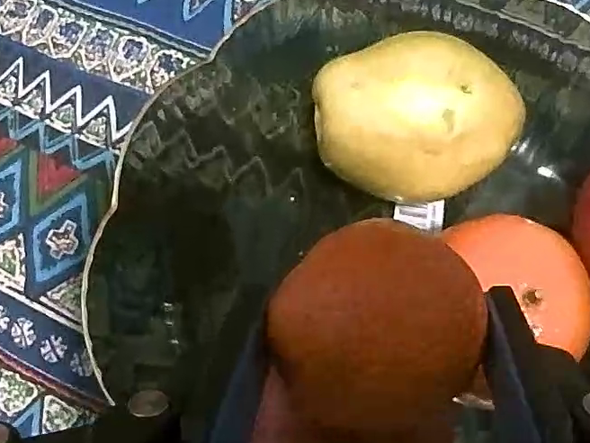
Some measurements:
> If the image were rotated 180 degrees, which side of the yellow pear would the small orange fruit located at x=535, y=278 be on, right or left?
Left
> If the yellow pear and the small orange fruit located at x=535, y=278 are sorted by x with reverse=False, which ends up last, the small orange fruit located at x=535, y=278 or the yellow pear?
The small orange fruit
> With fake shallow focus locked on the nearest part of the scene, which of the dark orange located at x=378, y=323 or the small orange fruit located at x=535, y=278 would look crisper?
The dark orange
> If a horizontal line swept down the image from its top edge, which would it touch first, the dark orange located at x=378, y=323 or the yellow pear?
The yellow pear
